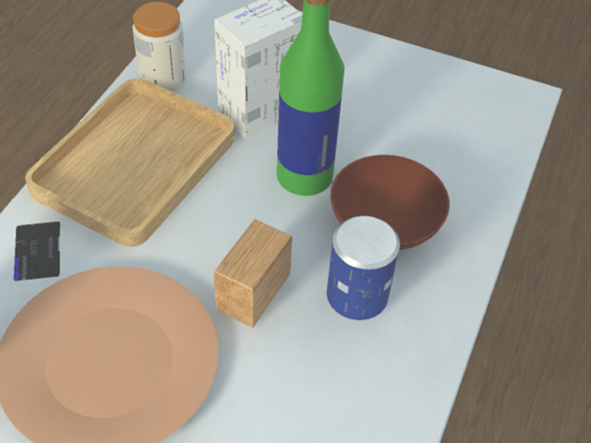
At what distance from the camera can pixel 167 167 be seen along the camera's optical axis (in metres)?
1.150

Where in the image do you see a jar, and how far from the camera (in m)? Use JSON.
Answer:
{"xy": [160, 44], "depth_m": 1.176}

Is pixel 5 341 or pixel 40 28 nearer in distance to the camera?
pixel 5 341

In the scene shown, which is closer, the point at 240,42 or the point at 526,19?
the point at 240,42

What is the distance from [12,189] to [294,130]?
1.100m

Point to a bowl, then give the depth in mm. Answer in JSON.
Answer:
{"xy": [392, 196], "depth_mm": 1129}

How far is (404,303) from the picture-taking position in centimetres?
103.0

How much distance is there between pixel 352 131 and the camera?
1.211 m

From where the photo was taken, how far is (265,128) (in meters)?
1.206

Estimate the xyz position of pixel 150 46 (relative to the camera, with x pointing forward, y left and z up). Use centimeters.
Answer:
(117.8, 19.7, 23.9)

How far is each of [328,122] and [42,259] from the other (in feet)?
1.262

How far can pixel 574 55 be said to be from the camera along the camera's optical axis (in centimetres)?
231.8

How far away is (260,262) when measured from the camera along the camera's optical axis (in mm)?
962

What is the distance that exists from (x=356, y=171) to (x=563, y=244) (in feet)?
3.103

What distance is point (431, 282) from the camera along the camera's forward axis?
1.050 metres

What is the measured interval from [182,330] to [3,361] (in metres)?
0.196

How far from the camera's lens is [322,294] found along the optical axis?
1.033 metres

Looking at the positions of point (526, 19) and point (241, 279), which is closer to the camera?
point (241, 279)

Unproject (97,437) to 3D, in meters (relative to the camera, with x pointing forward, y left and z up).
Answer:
(0.895, 0.205, -0.223)
